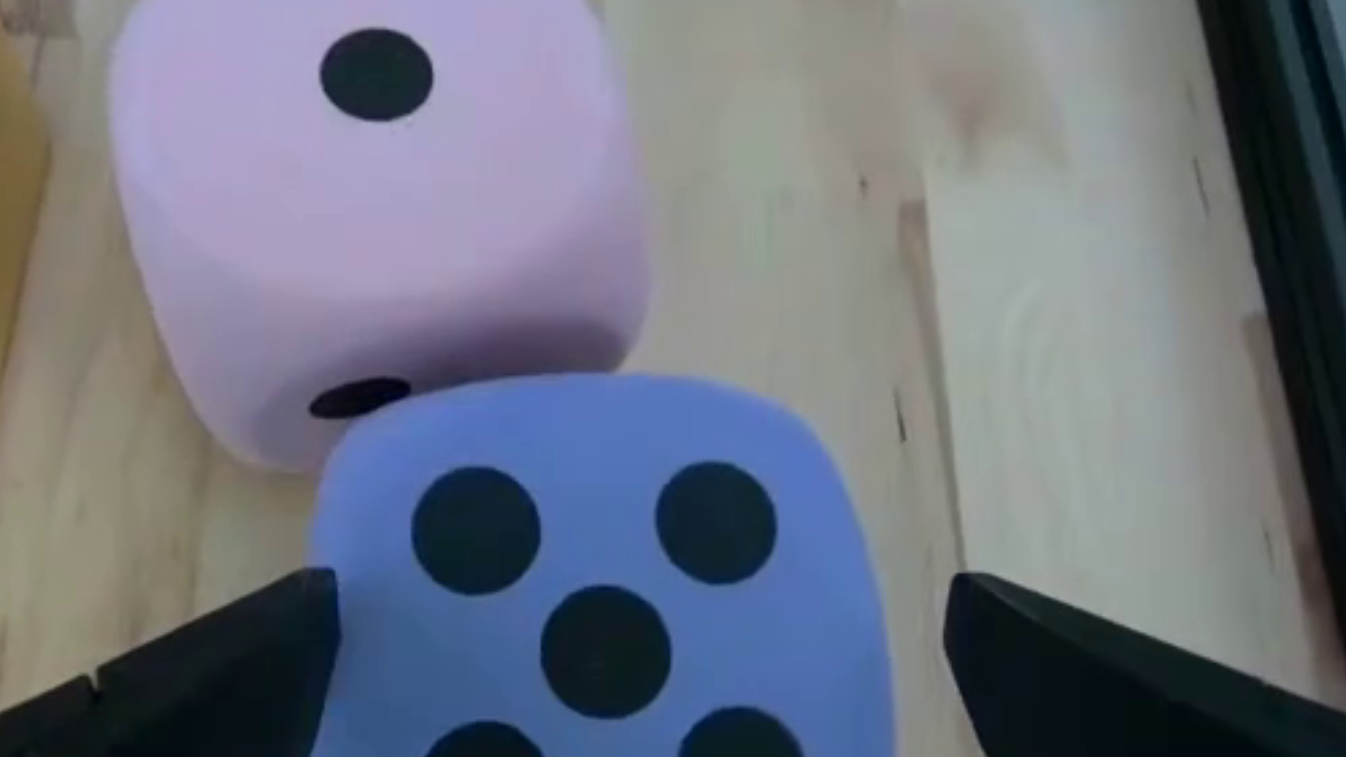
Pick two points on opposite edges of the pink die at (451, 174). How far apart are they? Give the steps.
Real span: about 7.6 cm
Endpoints: (131, 240), (629, 138)
Span in the image = sqrt((629 - 131)^2 + (240 - 138)^2) = 508 px
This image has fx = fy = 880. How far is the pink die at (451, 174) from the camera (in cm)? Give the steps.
Depth = focal length * real span / span in the image = 880 * 7.6 / 508 = 13.2 cm
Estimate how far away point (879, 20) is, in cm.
24.8
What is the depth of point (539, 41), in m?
0.139
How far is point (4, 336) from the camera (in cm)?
19.2
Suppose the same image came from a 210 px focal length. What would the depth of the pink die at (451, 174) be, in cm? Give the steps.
Depth = focal length * real span / span in the image = 210 * 7.6 / 508 = 3.1 cm
